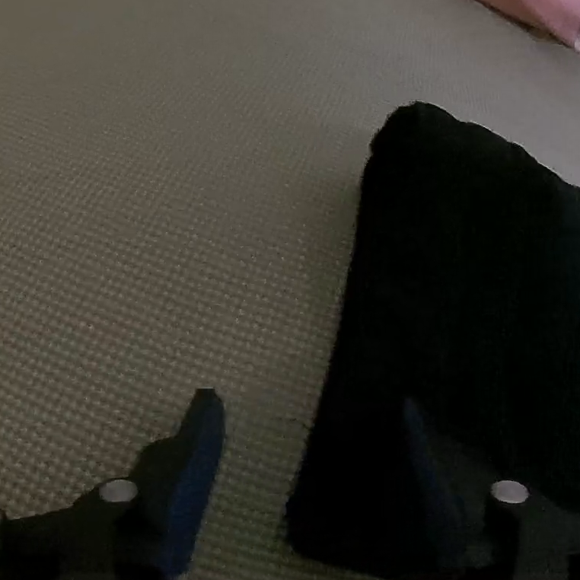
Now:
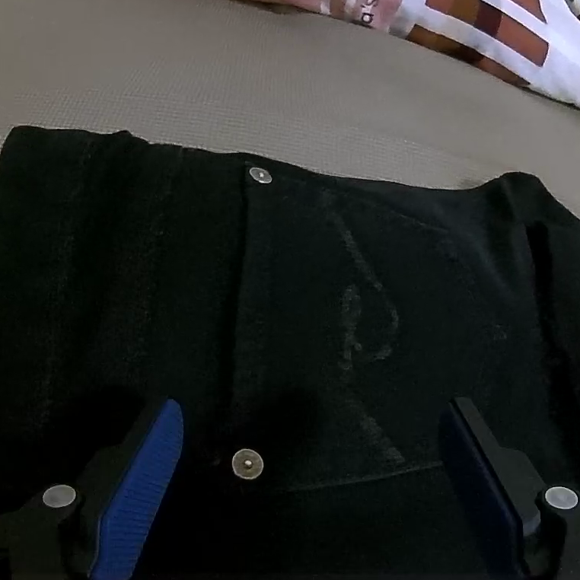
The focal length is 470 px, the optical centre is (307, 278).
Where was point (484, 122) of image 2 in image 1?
out of view
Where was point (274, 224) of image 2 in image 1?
out of view
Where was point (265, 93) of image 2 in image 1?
[549, 120]
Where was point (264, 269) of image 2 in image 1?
out of view
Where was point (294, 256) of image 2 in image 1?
out of view
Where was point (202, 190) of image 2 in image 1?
out of view
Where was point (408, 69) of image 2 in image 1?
out of view
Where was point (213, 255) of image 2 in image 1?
out of view
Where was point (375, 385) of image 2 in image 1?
out of view
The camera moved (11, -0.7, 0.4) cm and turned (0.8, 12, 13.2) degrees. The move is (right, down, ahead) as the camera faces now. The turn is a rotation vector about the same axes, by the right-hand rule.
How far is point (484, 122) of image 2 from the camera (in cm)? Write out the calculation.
In image 1: out of view, so can't triangulate
Depth ~ 39.5 cm
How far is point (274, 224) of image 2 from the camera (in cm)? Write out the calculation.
In image 1: out of view, so can't triangulate
Depth ~ 18.2 cm
